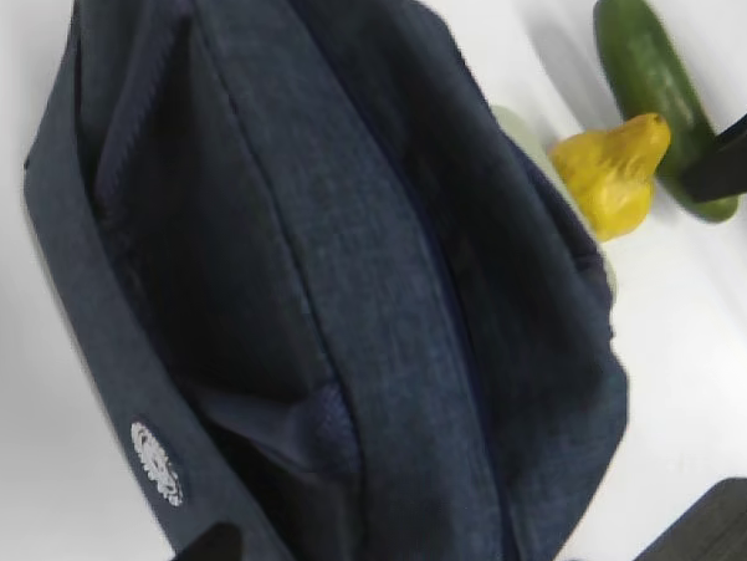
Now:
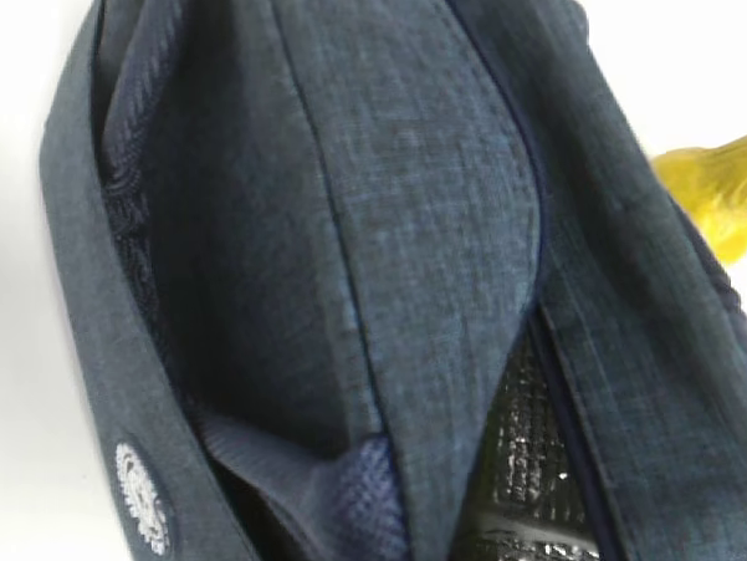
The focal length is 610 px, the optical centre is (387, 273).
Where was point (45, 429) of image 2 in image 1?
[4, 387]
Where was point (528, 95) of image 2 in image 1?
[396, 75]
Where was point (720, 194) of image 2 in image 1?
[614, 169]
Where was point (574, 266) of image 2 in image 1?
[434, 212]
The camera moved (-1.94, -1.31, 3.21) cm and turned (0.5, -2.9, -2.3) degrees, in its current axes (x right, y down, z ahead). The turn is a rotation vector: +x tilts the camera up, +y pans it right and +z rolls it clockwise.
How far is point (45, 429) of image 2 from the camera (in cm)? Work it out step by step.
Same point in image 1: (4, 387)
Lens distortion: small
Corrected for the turn = (4, 387) rotated by (-0.5, 2.9, 2.3) degrees = (41, 375)
Disparity in y = 375 - 429 = -54 px
Pixels from centre = 375 - 273 = 102 px
Depth = (focal length * move down - pixels from centre * move ahead) / disparity = (610 * (-1.31) - 102 * 3.21) / (-54) = (-799.1 - 327.42) / (-54) = -1126.52 / (-54) = 20.9 cm
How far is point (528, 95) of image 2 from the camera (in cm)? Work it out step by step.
Same point in image 1: (396, 75)
Lens distortion: small
Corrected for the turn = (396, 75) rotated by (-0.5, 2.9, 2.3) degrees = (435, 82)
Disparity in x = 435 - 528 = -93 px
Pixels from centre = 435 - 387 = 48 px
Depth = (focal length * move right - pixels from centre * move ahead) / disparity = (610 * (-1.94) - 48 * 3.21) / (-93) = (-1183.4 - 154.08) / (-93) = -1337.48 / (-93) = 14.4 cm
